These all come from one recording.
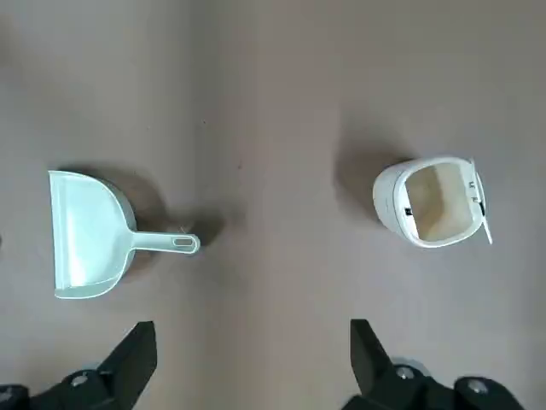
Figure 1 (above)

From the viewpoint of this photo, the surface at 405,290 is 634 mm away.
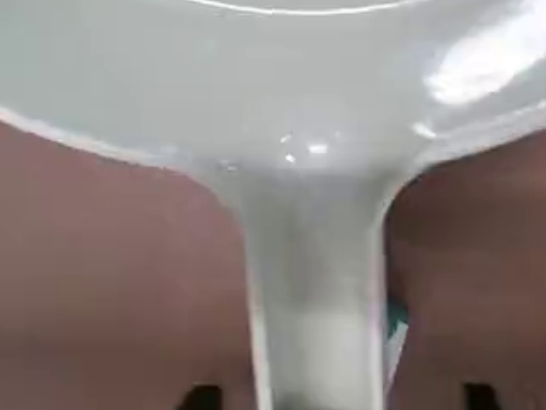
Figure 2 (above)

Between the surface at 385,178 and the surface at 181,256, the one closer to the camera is the surface at 385,178.
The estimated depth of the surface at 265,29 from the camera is 177 mm.
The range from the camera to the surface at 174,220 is 225 mm.
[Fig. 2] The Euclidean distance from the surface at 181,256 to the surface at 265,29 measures 89 mm.
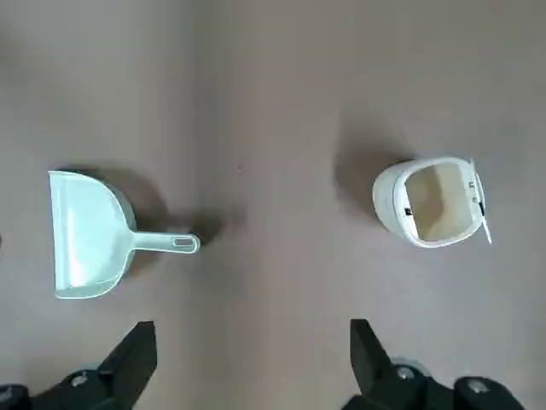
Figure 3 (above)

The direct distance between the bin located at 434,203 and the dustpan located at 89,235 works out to 631 mm.
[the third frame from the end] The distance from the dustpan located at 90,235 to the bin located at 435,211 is 631 mm.
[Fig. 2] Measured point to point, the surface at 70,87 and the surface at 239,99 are 38 mm apart.
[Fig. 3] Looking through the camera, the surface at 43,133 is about 591 mm away.
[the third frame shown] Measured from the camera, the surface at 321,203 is 614 mm away.
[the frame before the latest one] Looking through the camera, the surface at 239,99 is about 167 mm away.
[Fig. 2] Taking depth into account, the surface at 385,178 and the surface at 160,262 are 102 mm apart.
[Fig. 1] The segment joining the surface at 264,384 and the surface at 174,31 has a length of 680 mm.
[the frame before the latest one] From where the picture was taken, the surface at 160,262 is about 235 mm away.
